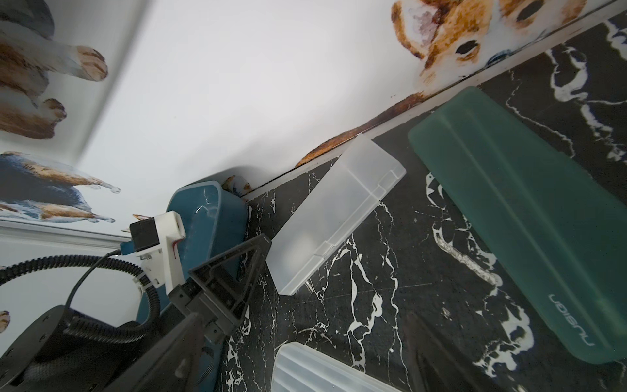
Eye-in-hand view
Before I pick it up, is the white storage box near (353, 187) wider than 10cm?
no
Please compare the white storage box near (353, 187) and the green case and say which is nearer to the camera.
the green case
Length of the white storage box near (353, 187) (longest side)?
20.8cm
